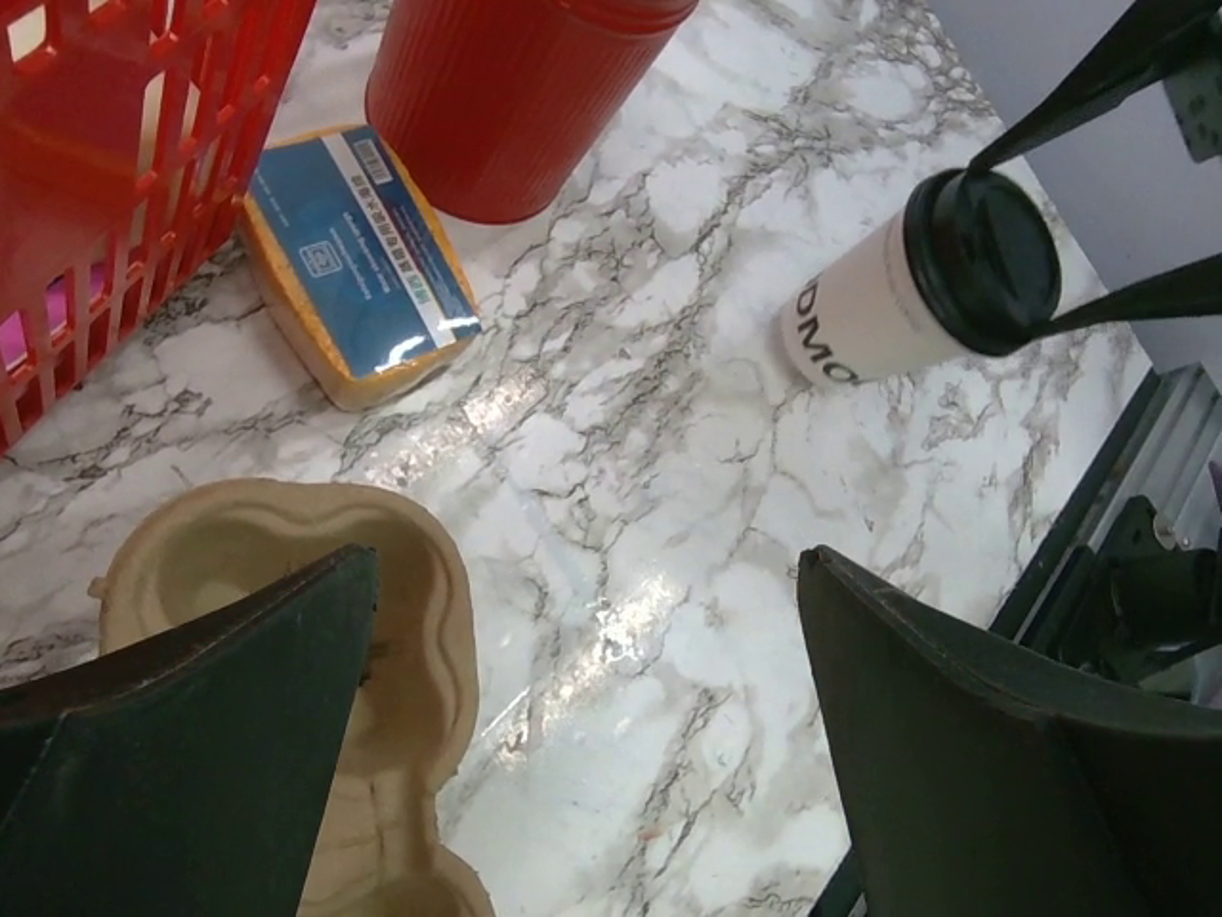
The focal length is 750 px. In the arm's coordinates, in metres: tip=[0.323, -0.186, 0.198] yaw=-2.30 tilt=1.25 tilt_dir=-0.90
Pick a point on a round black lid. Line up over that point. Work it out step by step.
Round black lid: pixel (978, 239)
Going straight down, the gripper lands at: (430, 627)
Error right in the image ≈ 0.203 m
Error up in the image ≈ 0.169 m
Image right, in the arm's axes = (cos(yaw), sin(yaw)) = (cos(-2.30), sin(-2.30)) = (-0.666, -0.746)
Image up, in the arm's axes = (-sin(yaw), cos(yaw)) = (0.746, -0.666)
Move = error right × image right + error up × image up = 0.203 × (-0.666, -0.746) + 0.169 × (0.746, -0.666) = (-0.009, -0.264) m
Target = tip + move = (0.323, -0.186) + (-0.009, -0.264) = (0.314, -0.450) m
Distance to move = √((-0.009)² + (-0.264)²) = 0.264 m
Lined up already (within 0.02 m)? 0.264 ≥ 0.02, so no
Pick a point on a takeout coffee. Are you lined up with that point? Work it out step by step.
Takeout coffee: pixel (957, 277)
Going straight down, the gripper lands at: (430, 627)
Error right in the image ≈ 0.195 m
Error up in the image ≈ 0.151 m
Image right, in the arm's axes = (cos(yaw), sin(yaw)) = (cos(-2.30), sin(-2.30)) = (-0.666, -0.746)
Image up, in the arm's axes = (-sin(yaw), cos(yaw)) = (0.746, -0.666)
Move = error right × image right + error up × image up = 0.195 × (-0.666, -0.746) + 0.151 × (0.746, -0.666) = (-0.017, -0.246) m
Target = tip + move = (0.323, -0.186) + (-0.017, -0.246) = (0.306, -0.432) m
Distance to move = √((-0.017)² + (-0.246)²) = 0.247 m
Lined up (within 0.02 m)? 0.247 ≥ 0.02, so no
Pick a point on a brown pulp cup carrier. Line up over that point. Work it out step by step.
Brown pulp cup carrier: pixel (226, 539)
Going straight down, the gripper lands at: (430, 627)
Error right in the image ≈ -0.065 m
Error up in the image ≈ 0.024 m
Image right, in the arm's axes = (cos(yaw), sin(yaw)) = (cos(-2.30), sin(-2.30)) = (-0.666, -0.746)
Image up, in the arm's axes = (-sin(yaw), cos(yaw)) = (0.746, -0.666)
Move = error right × image right + error up × image up = -0.065 × (-0.666, -0.746) + 0.024 × (0.746, -0.666) = (0.061, 0.033) m
Target = tip + move = (0.323, -0.186) + (0.061, 0.033) = (0.384, -0.153) m
Distance to move = √(0.061² + 0.033²) = 0.069 m
Lined up already (within 0.02 m)? 0.069 ≥ 0.02, so no
